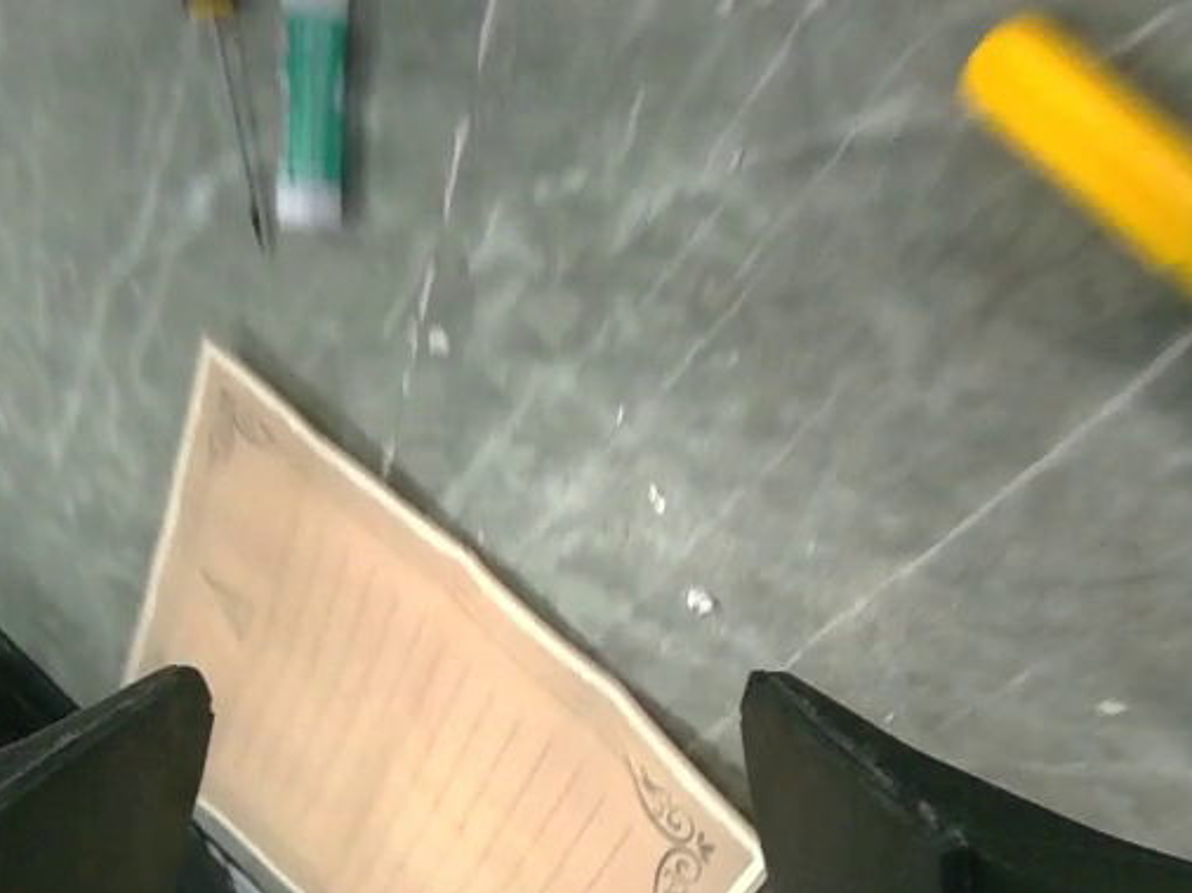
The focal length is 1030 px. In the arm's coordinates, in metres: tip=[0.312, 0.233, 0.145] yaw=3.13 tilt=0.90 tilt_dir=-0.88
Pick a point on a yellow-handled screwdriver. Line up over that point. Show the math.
Yellow-handled screwdriver: at (1103, 142)
Going straight down, the gripper lands at: (835, 543)
Offset right in the picture ≈ 0.052 m
Offset up in the picture ≈ 0.084 m
Picture right, in the arm's axes = (cos(yaw), sin(yaw)) = (cos(3.13), sin(3.13)) = (-1.000, 0.012)
Picture up, in the arm's axes = (-sin(yaw), cos(yaw)) = (-0.012, -1.000)
Move = offset right × picture right + offset up × picture up = 0.052 × (-1.000, 0.012) + 0.084 × (-0.012, -1.000) = (-0.053, -0.083) m
New position = tip + move = (0.312, 0.233) + (-0.053, -0.083) = (0.259, 0.150) m
Length of the move = √((-0.053)² + (-0.083)²) = 0.098 m
Lined up before the move (within 0.02 m)? 0.098 ≥ 0.02, so no
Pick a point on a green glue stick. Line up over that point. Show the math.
Green glue stick: at (312, 69)
Going straight down, the gripper lands at: (835, 543)
Offset right in the picture ≈ -0.158 m
Offset up in the picture ≈ 0.125 m
Picture right, in the arm's axes = (cos(yaw), sin(yaw)) = (cos(3.13), sin(3.13)) = (-1.000, 0.012)
Picture up, in the arm's axes = (-sin(yaw), cos(yaw)) = (-0.012, -1.000)
Move = offset right × picture right + offset up × picture up = -0.158 × (-1.000, 0.012) + 0.125 × (-0.012, -1.000) = (0.157, -0.127) m
New position = tip + move = (0.312, 0.233) + (0.157, -0.127) = (0.469, 0.106) m
Length of the move = √(0.157² + (-0.127)²) = 0.202 m
Lined up before the move (within 0.02 m)? 0.202 ≥ 0.02, so no
